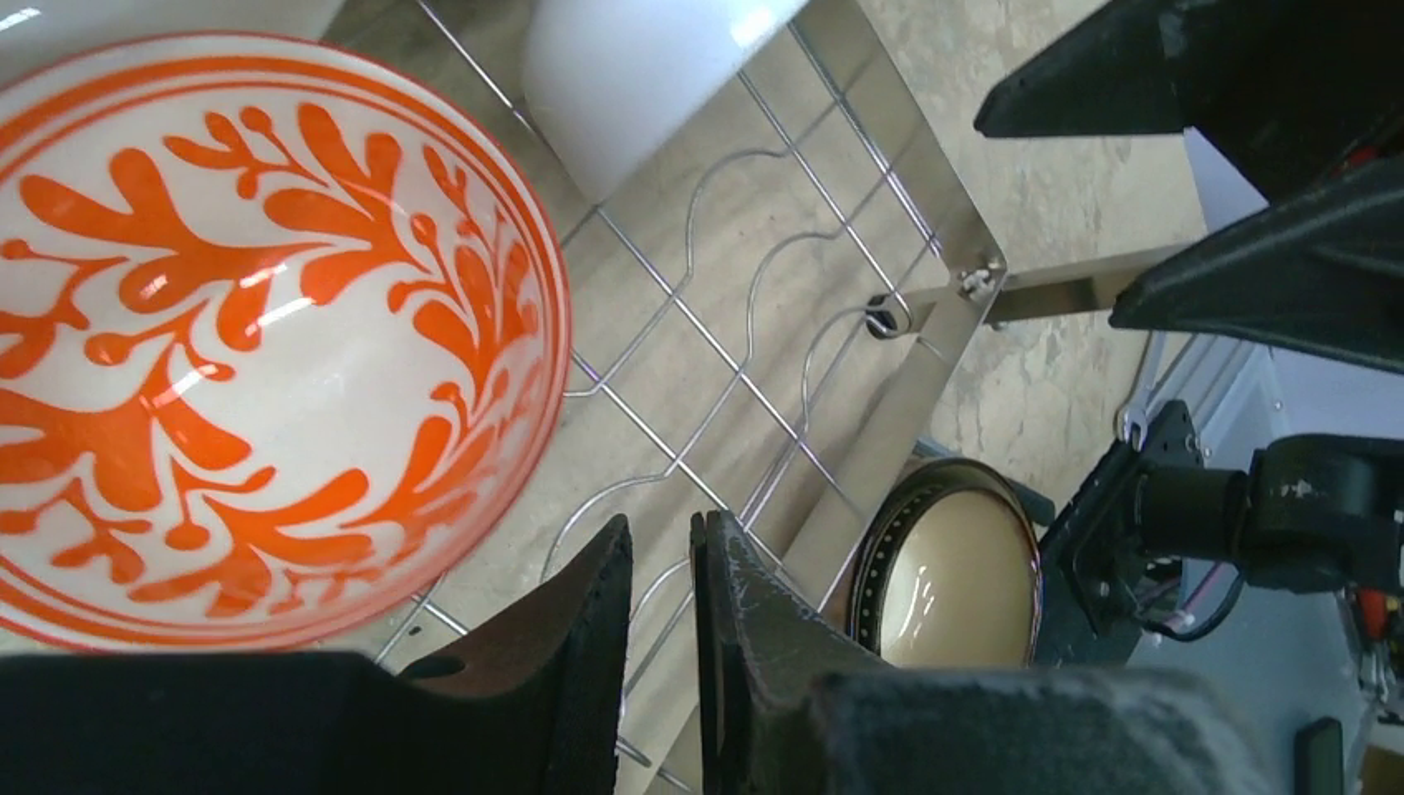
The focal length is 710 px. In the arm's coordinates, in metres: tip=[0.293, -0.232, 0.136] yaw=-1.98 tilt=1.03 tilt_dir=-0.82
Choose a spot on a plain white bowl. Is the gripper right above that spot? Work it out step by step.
Plain white bowl: at (631, 62)
Where the gripper would land: (492, 497)
Offset right in the picture ≈ -0.007 m (as if seen from straight overhead; perspective puts the point's pixel right of the landing spot)
Offset up in the picture ≈ 0.104 m
Picture right, in the arm's axes = (cos(yaw), sin(yaw)) = (cos(-1.98), sin(-1.98)) = (-0.398, -0.917)
Picture up, in the arm's axes = (-sin(yaw), cos(yaw)) = (0.917, -0.398)
Move = offset right × picture right + offset up × picture up = -0.007 × (-0.398, -0.917) + 0.104 × (0.917, -0.398) = (0.098, -0.035) m
Goal = tip + move = (0.293, -0.232) + (0.098, -0.035) = (0.391, -0.267) m
Distance to move = √(0.098² + (-0.035)²) = 0.104 m
Lined up (within 0.02 m)? 0.104 ≥ 0.02, so no
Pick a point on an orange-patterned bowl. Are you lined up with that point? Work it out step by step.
Orange-patterned bowl: at (285, 307)
Where the gripper would land: (492, 497)
Offset right in the picture ≈ -0.070 m
Offset up in the picture ≈ 0.047 m
Picture right, in the arm's axes = (cos(yaw), sin(yaw)) = (cos(-1.98), sin(-1.98)) = (-0.398, -0.917)
Picture up, in the arm's axes = (-sin(yaw), cos(yaw)) = (0.917, -0.398)
Move = offset right × picture right + offset up × picture up = -0.070 × (-0.398, -0.917) + 0.047 × (0.917, -0.398) = (0.071, 0.045) m
Goal = tip + move = (0.293, -0.232) + (0.071, 0.045) = (0.364, -0.187) m
Distance to move = √(0.071² + 0.045²) = 0.084 m
Lined up (within 0.02 m)? 0.084 ≥ 0.02, so no
